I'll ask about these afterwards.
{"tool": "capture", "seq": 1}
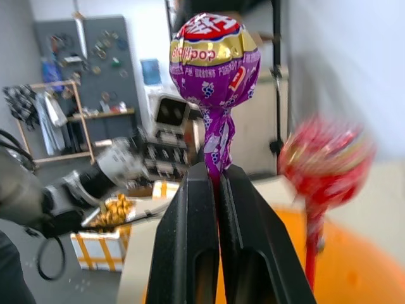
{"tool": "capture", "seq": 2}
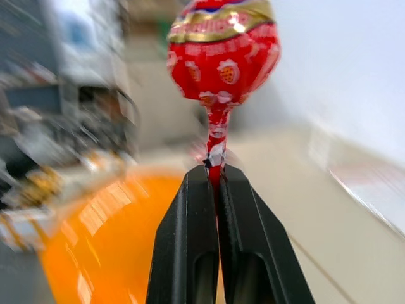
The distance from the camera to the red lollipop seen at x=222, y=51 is 0.08 metres.
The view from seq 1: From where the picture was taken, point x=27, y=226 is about 0.33 metres away.
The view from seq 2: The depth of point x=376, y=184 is 0.50 metres.
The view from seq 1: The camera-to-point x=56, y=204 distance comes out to 0.34 metres.
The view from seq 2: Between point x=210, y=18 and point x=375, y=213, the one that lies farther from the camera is point x=375, y=213.
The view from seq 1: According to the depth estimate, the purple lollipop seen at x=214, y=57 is 0.08 metres from the camera.
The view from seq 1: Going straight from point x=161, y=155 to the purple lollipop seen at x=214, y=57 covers 0.24 metres.
